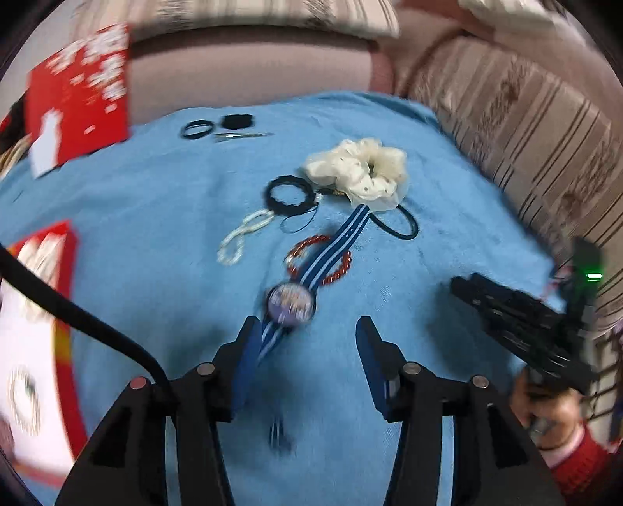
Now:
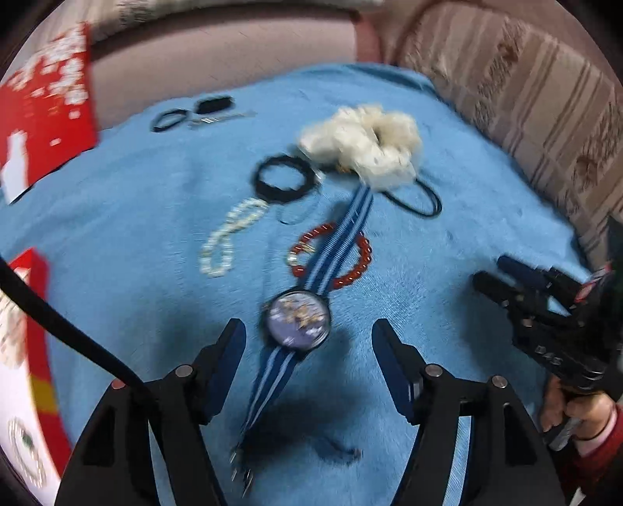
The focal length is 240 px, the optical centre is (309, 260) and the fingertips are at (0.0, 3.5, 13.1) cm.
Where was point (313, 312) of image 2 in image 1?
[302, 300]
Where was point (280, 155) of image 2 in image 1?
[289, 175]
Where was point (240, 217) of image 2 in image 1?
[251, 223]
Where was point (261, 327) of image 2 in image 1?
[260, 306]
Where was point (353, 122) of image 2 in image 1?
[351, 153]
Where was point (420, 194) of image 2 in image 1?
[401, 219]
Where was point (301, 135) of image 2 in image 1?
[308, 160]
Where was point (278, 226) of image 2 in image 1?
[280, 233]
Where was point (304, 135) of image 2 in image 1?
[310, 160]
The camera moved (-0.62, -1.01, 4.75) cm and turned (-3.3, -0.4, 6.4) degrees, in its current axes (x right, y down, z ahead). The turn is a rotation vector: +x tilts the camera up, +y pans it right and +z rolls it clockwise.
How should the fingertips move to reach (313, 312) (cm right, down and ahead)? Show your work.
Match in image 1: (302, 300)
Lens distortion: small
Corrected for the turn = (302, 300) rotated by (3.3, 0.4, -6.4) degrees = (307, 286)
Parallax in y = 286 - 312 = -26 px
Pixels from centre = 286 - 260 = 26 px
Depth = (focal length * move down - pixels from centre * move ahead) / parallax = (240 * (-1.01) - 26 * 4.75) / (-26) = (-242.4 - 123.5) / (-26) = -365.9 / (-26) = 14.1 cm
Right of the camera = (x - centre x) * depth / focal length = (313 - 309) * 14.1 / 240 = 0.2 cm
Down from the camera = (y - centre y) * depth / focal length = (312 - 260) * 14.1 / 240 = 3.1 cm
From the fingertips = (right, down, depth) - fingertips = (0.2, 3.1, 14.1) - (0.0, 3.5, 13.1) = (0.2, -0.4, 1.0) cm
Would closing now pinch that exact spot? maybe
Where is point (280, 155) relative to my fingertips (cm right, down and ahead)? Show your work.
Match in image 1: (289, 175)
Lens distortion: small
Corrected for the turn = (289, 175) rotated by (3.3, 0.4, -6.4) degrees = (280, 162)
Parallax in y = 162 - 155 = 7 px, too small to triangulate
Depth ≈ 21.0 cm
Right of the camera ≈ -2.7 cm
Down from the camera ≈ -10.0 cm
From the fingertips = (right, down, depth) - fingertips = (-2.7, -10.0, 21.0) - (0.0, 3.5, 13.1) = (-2.7, -13.5, 7.9) cm
Would closing now pinch that exact spot? no
